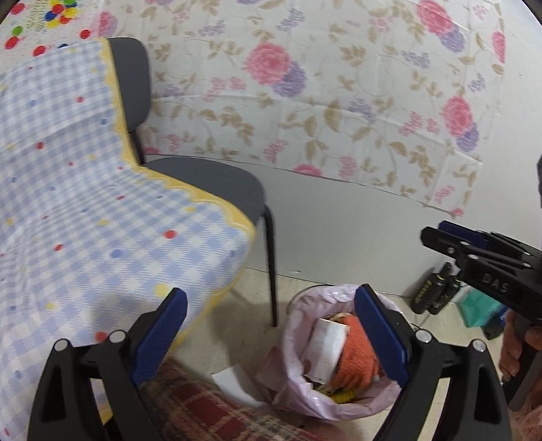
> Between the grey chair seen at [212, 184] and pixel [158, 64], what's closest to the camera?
the grey chair seen at [212, 184]
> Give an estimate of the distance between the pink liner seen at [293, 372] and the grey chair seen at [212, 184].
34.0 centimetres
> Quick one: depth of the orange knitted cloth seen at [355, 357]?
36.8 centimetres
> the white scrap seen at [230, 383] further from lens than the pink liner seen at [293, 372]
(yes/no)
yes
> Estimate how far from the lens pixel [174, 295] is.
9.7 centimetres
